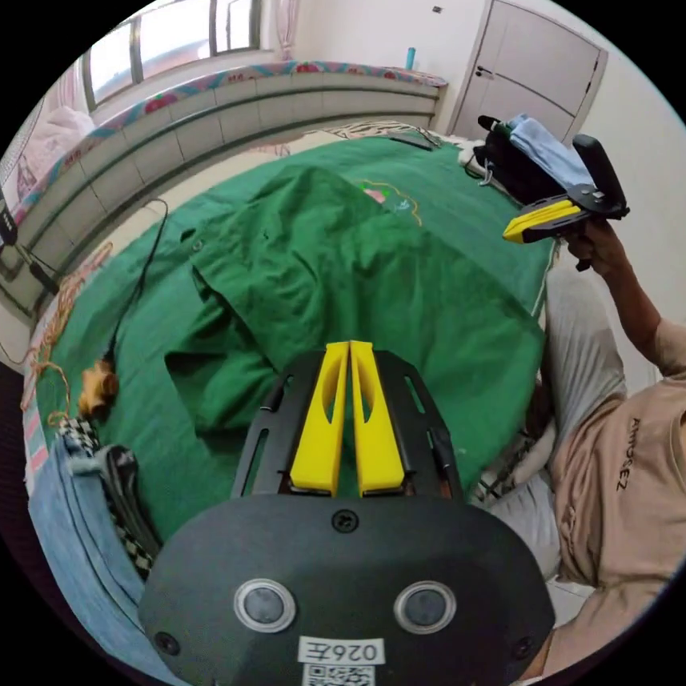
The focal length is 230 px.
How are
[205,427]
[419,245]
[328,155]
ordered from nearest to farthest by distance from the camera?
[205,427]
[419,245]
[328,155]

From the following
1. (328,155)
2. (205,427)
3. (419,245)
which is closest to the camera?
(205,427)

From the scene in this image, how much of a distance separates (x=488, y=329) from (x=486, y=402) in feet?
0.401

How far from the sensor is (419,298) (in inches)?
12.52

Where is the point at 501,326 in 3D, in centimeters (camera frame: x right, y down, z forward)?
(25.7, -2.9, 30.9)

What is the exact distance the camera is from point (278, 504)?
1.89 inches

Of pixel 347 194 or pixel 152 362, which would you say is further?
pixel 347 194

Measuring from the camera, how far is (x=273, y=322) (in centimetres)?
27.0

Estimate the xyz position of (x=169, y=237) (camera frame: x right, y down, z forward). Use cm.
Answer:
(-37.6, -22.8, 37.2)

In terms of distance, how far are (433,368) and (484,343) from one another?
101 millimetres

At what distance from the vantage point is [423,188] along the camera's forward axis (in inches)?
19.47

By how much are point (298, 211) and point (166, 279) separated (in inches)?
11.15

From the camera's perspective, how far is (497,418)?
22.4cm

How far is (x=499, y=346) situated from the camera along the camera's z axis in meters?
0.291

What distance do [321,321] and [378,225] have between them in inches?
9.17

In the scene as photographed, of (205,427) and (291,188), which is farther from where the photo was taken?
(291,188)

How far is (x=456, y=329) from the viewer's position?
0.301 metres

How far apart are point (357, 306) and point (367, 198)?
0.962 feet

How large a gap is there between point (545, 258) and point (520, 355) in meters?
0.385

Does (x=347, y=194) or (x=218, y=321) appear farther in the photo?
(x=347, y=194)

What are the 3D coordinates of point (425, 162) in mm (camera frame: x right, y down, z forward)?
(269, -611, 585)

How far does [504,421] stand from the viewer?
0.218 metres

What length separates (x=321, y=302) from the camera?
28.5 cm
